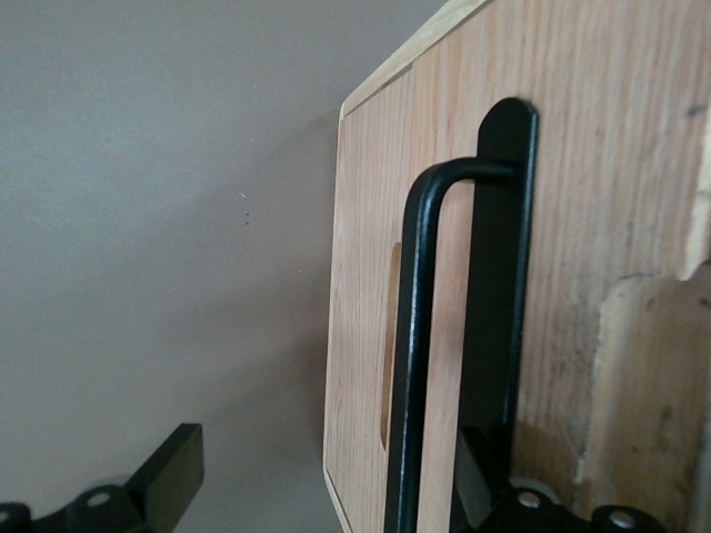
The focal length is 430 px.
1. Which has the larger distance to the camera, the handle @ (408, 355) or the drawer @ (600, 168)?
The handle
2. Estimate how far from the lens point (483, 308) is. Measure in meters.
Roughly 0.149 m
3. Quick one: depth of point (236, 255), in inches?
Roughly 14.0 in
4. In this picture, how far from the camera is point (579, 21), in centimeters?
Roughly 11.4 cm
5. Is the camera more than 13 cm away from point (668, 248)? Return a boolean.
False
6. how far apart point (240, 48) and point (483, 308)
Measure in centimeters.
Roughly 29.6 cm
